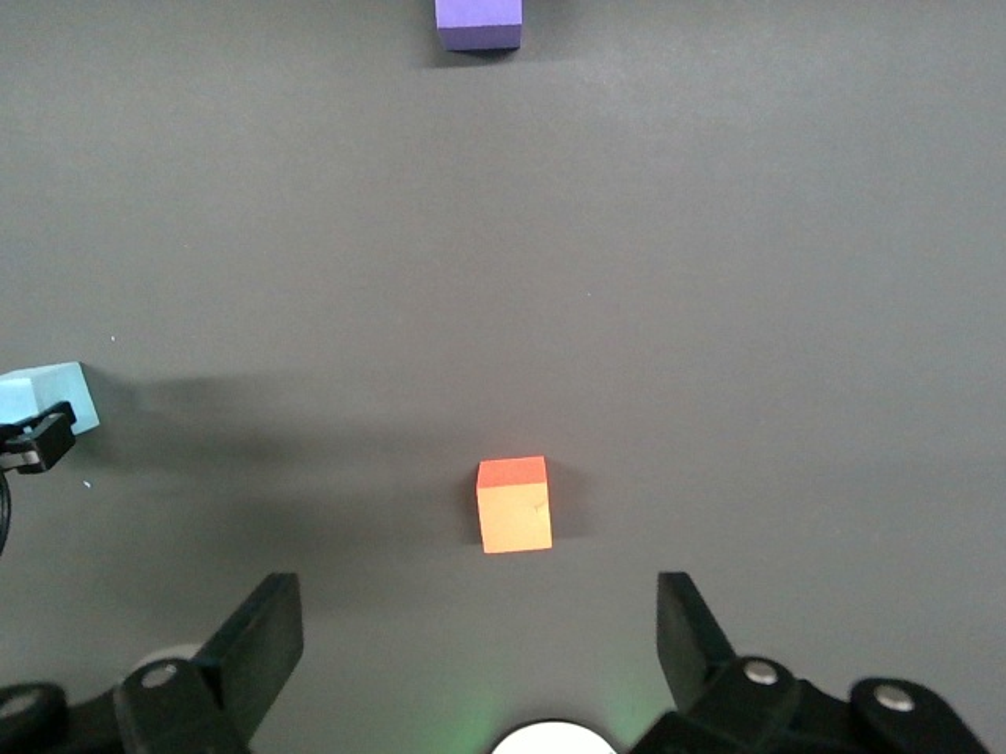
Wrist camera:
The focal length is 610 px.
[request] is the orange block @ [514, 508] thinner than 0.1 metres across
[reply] Yep.
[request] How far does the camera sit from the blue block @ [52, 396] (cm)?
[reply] 50.5 centimetres.
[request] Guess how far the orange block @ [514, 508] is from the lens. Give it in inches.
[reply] 20.5 inches.
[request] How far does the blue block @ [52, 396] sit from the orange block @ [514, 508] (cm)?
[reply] 39.9 centimetres.
